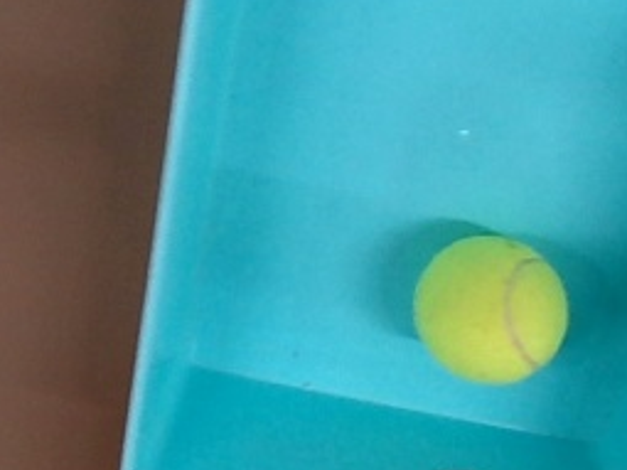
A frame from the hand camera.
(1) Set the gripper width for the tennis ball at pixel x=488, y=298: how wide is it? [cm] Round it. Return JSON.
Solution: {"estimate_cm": 6}
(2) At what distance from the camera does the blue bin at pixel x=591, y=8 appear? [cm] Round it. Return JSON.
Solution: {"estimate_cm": 40}
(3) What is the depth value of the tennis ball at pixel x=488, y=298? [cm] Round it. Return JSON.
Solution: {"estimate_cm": 39}
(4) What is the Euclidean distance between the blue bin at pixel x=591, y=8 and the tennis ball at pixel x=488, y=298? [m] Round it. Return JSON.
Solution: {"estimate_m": 0.13}
